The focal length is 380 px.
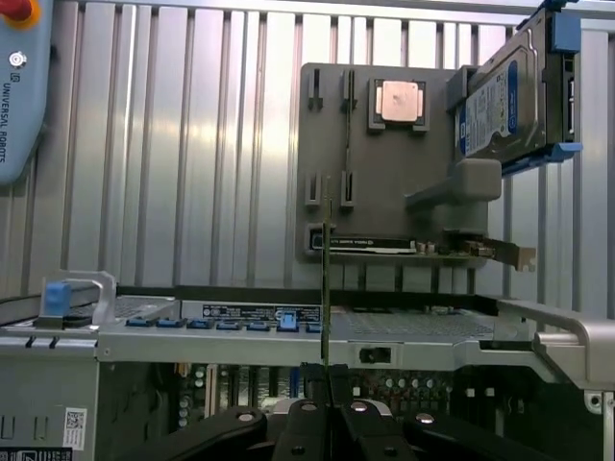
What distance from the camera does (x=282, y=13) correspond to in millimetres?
420

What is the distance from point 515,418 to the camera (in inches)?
13.99

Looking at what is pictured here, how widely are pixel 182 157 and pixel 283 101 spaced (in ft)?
0.414

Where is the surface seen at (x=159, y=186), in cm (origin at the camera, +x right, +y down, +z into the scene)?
(-15.9, -5.2, 40.5)

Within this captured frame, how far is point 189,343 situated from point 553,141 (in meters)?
0.279

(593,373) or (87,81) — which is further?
(87,81)

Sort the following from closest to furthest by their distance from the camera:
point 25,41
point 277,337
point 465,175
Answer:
point 277,337 → point 465,175 → point 25,41

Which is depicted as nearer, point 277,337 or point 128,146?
point 277,337

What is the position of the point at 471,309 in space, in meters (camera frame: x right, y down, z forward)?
(0.171, 0.078, 0.391)

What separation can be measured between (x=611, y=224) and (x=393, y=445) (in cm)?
47.1

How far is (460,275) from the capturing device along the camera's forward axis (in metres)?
0.413

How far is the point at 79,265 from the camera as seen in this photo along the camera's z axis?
398 mm

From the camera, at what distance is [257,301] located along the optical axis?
1.275 feet

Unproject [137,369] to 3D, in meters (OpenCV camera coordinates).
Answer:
(-0.132, 0.105, 0.295)

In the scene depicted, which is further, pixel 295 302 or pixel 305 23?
pixel 305 23

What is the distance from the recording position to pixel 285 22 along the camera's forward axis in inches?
16.50

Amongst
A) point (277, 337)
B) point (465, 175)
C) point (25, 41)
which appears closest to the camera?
point (277, 337)

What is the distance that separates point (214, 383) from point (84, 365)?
15.8 cm

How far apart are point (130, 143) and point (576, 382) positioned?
1.461ft

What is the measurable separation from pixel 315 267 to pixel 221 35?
0.277 m

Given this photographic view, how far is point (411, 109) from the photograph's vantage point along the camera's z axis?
15.60 inches

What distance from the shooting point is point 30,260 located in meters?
0.395

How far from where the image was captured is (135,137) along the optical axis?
407mm
